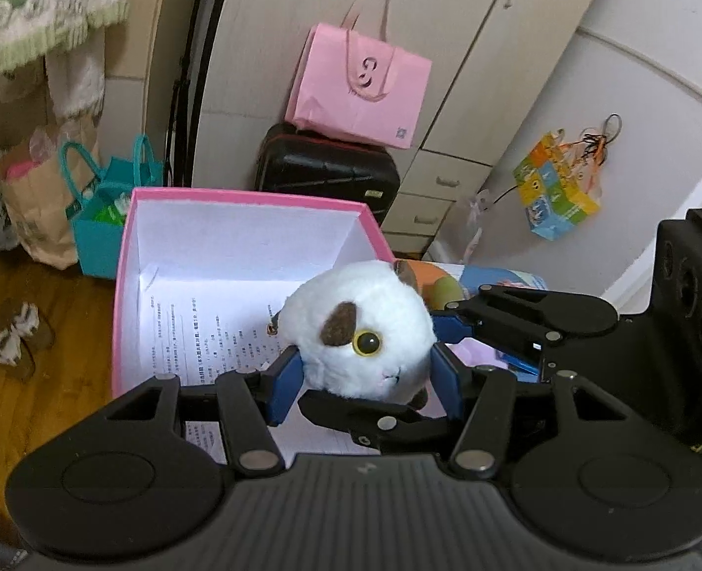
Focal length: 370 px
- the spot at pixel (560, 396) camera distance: 8.2 centimetres
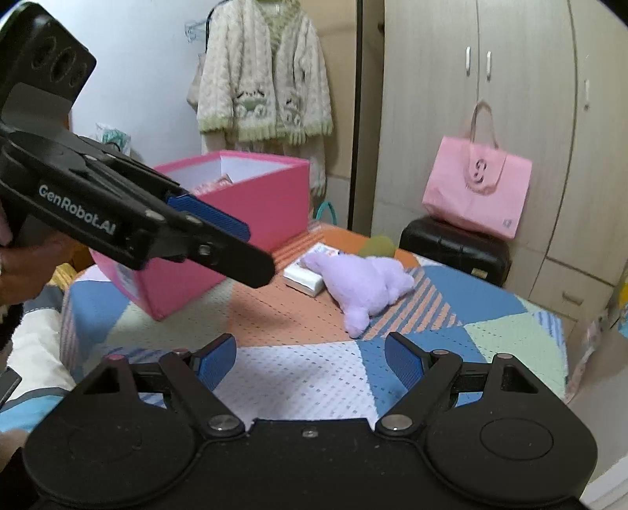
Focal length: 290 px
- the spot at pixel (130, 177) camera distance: 14.5 centimetres
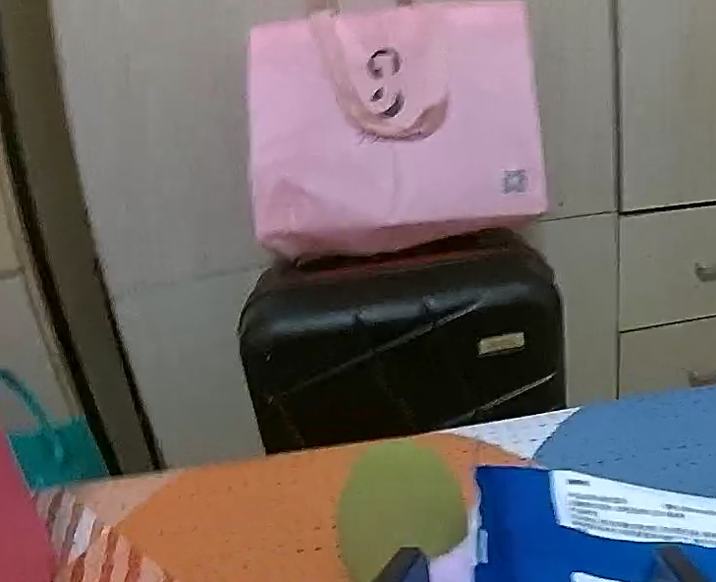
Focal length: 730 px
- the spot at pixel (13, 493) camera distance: 23.3 centimetres
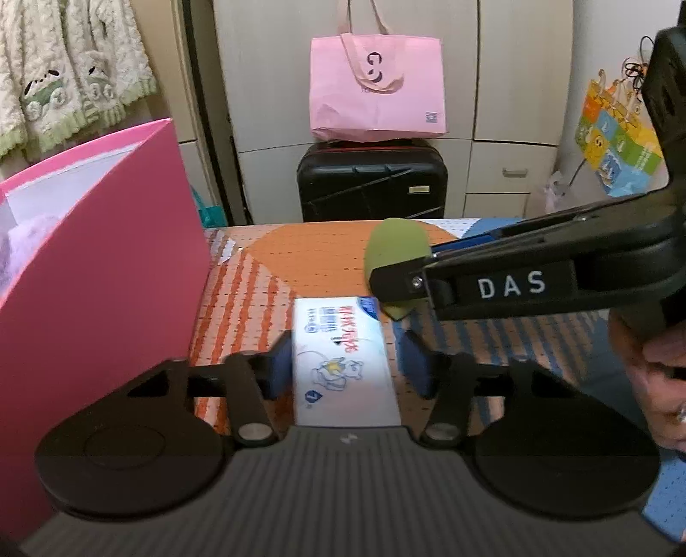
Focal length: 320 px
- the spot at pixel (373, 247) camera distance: 18.6 centimetres
